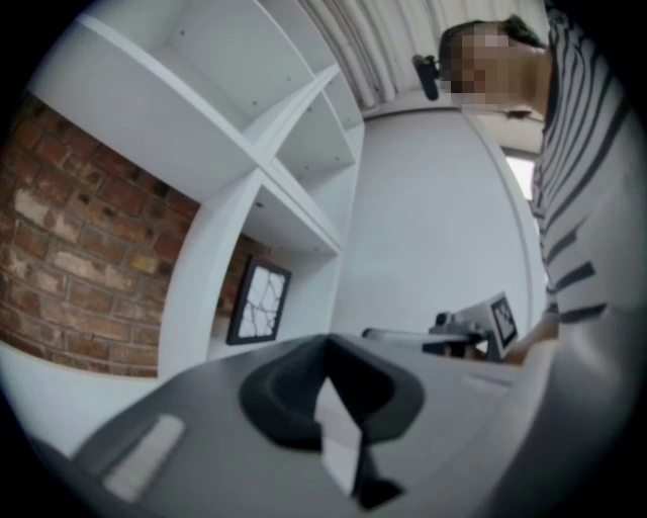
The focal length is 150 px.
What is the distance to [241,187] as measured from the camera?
172mm

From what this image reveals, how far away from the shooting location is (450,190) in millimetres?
495

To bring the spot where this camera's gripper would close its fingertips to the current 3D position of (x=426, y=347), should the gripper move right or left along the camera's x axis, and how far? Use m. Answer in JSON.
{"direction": "right", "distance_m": 0.083}

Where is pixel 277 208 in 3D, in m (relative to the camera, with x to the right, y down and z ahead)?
(-0.079, -0.081, 0.236)

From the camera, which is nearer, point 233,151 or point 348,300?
point 233,151

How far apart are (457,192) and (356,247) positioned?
0.491m

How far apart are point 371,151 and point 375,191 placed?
1.000 ft

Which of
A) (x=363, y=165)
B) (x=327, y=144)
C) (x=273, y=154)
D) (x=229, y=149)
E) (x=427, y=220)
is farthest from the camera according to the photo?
(x=363, y=165)

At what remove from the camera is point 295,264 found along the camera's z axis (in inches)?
17.62

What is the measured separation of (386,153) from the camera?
67.2cm

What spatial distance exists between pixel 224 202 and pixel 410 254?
1.890 feet

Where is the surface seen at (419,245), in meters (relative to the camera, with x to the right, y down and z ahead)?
(0.350, -0.049, 0.519)

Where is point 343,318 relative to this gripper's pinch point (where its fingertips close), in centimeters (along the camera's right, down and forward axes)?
(6.1, 18.2, 46.2)

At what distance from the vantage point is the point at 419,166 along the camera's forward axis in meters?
0.572

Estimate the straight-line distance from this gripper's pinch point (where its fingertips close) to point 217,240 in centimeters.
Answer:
15.5

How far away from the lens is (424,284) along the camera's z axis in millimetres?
483

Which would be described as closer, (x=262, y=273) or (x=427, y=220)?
(x=262, y=273)

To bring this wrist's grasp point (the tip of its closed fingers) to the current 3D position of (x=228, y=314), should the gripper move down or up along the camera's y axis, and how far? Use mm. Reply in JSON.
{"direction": "down", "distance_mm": 130}

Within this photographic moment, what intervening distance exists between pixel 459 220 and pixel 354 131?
0.597 metres

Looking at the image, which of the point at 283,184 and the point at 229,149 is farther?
the point at 283,184

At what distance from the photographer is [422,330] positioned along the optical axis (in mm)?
435

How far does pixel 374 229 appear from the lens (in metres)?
0.605

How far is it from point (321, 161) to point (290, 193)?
0.369 metres

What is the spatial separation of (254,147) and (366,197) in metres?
0.579

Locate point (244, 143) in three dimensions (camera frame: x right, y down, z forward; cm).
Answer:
(-9.9, -14.0, 14.6)

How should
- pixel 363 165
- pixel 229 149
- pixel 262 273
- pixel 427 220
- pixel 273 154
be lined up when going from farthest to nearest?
pixel 363 165 > pixel 427 220 > pixel 262 273 > pixel 273 154 > pixel 229 149

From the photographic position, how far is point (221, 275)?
0.145 metres
